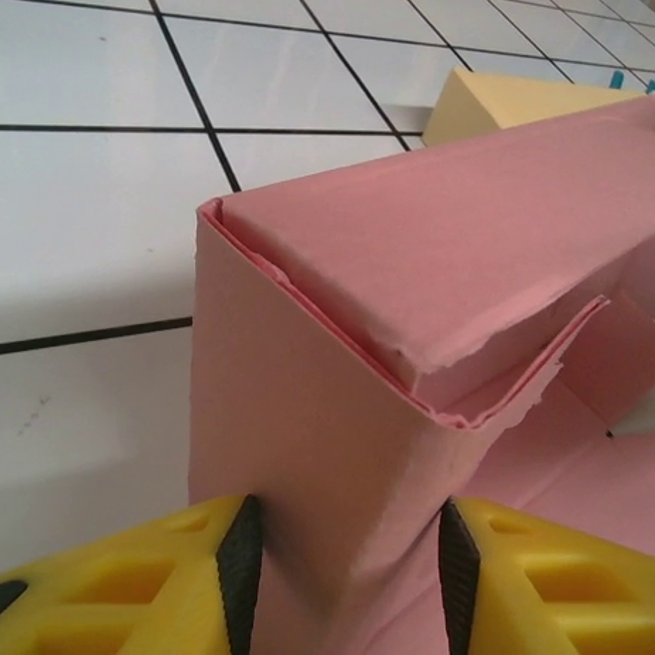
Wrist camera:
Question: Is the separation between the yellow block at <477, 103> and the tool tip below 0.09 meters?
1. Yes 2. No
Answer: 2. No

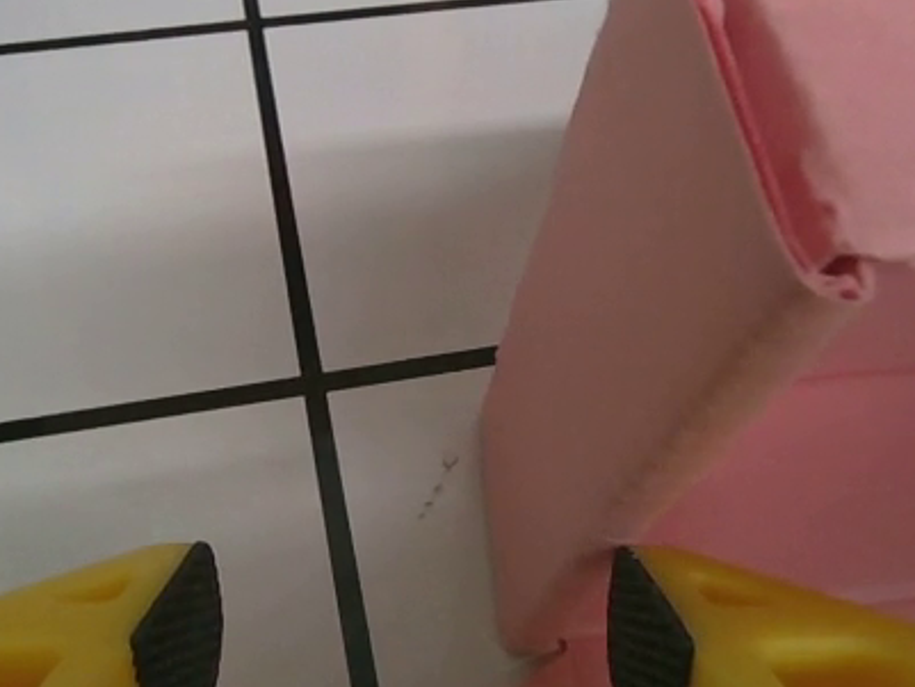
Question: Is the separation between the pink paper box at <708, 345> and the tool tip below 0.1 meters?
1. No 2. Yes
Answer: 2. Yes

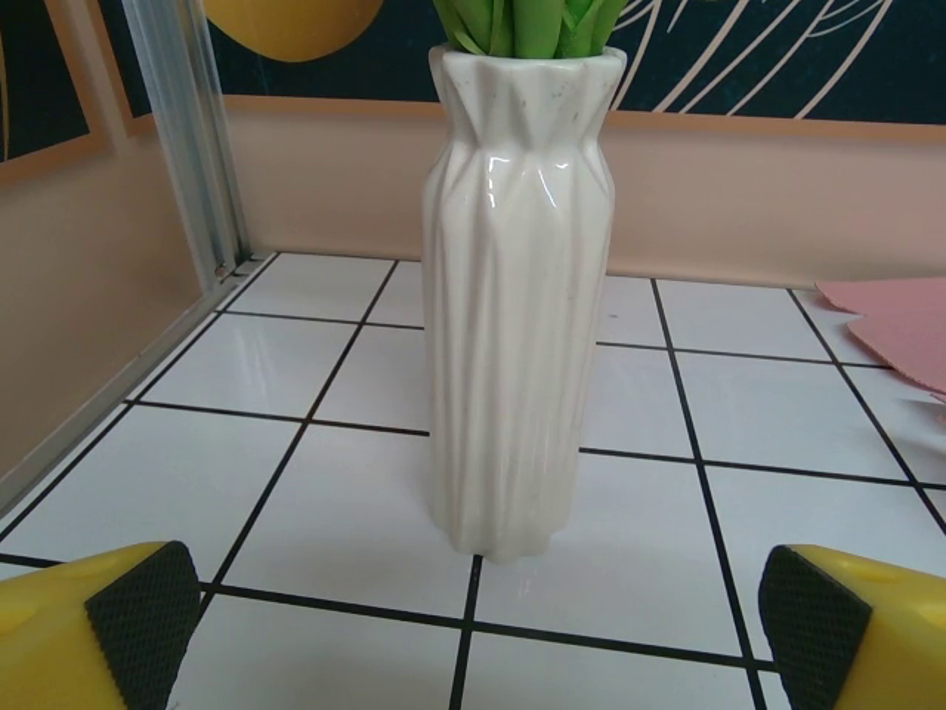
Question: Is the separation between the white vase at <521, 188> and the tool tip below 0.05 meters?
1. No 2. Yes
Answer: 1. No

